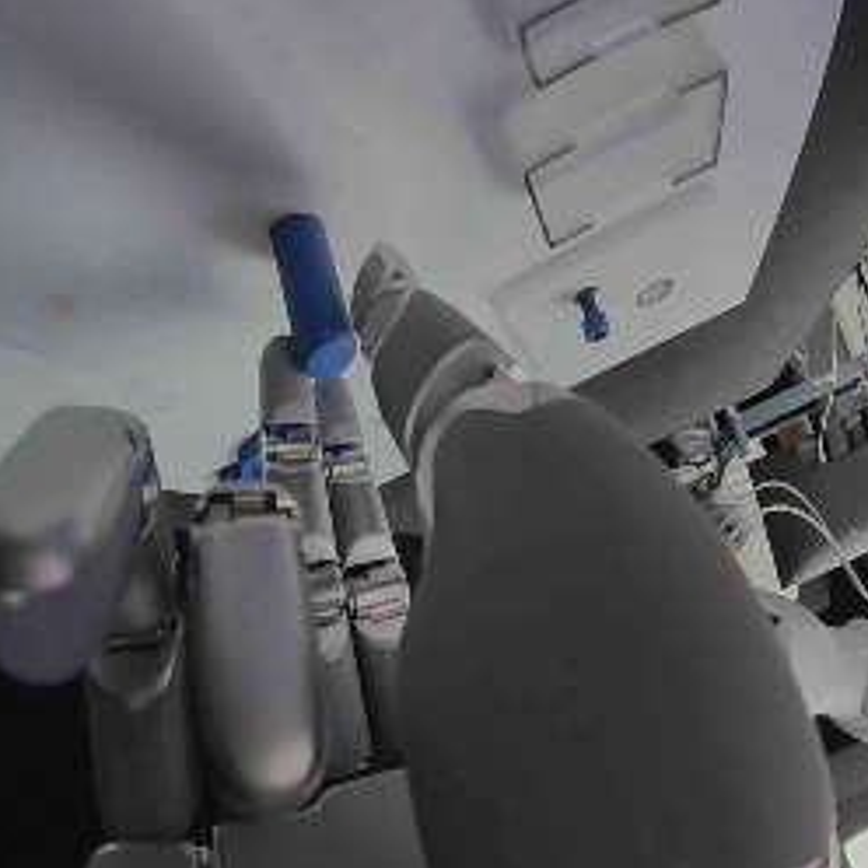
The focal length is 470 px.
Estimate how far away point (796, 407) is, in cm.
114.7
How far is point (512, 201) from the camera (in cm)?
16.0
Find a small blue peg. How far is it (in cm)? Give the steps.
Pixel: (309, 288)
Edges: (291, 213), (333, 380)
Apparent size = sqrt((333 - 291)**2 + (380 - 213)**2) = 172 px
Actual size ~ 4.5 cm
Distance = focal length * actual size / apparent size = 470 * 4.5 / 172 = 12.3 cm
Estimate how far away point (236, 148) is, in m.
0.105
